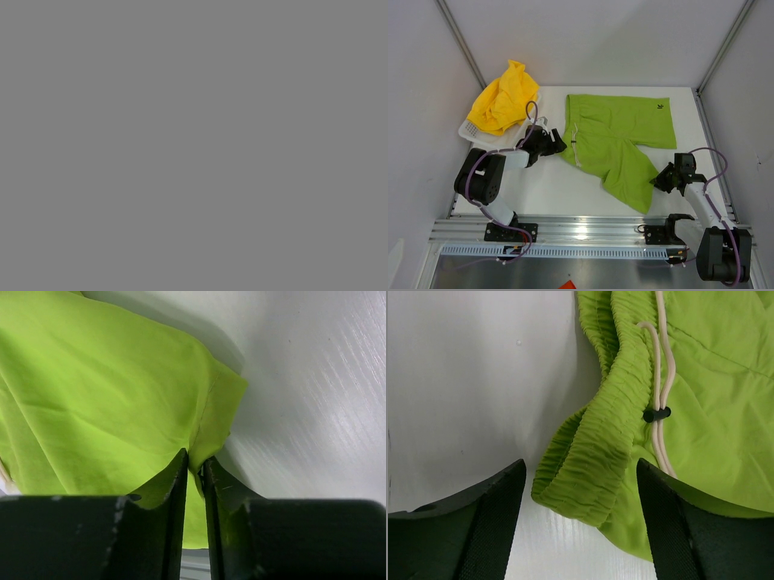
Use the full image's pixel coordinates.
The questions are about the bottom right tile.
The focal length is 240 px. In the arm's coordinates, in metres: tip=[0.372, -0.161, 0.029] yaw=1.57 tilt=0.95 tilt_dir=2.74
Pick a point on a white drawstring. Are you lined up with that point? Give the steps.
White drawstring: pixel (657, 388)
Going straight down, the gripper lands at: (580, 462)
Error right in the image: about 0.051 m
Error up in the image: about 0.048 m
Image right, in the arm's axes = (cos(yaw), sin(yaw)) = (cos(1.57), sin(1.57)) = (0.001, 1.000)
Image up, in the arm's axes = (-sin(yaw), cos(yaw)) = (-1.000, 0.001)
Move = error right * image right + error up * image up = 0.051 * (0.001, 1.000) + 0.048 * (-1.000, 0.001) = (-0.048, 0.051) m
New position = tip + move = (0.372, -0.161) + (-0.048, 0.051) = (0.324, -0.110) m
Distance to move = sqrt((-0.048)^2 + 0.051^2) = 0.070 m
Lined up (within 0.02 m)? 0.070 >= 0.02, so no
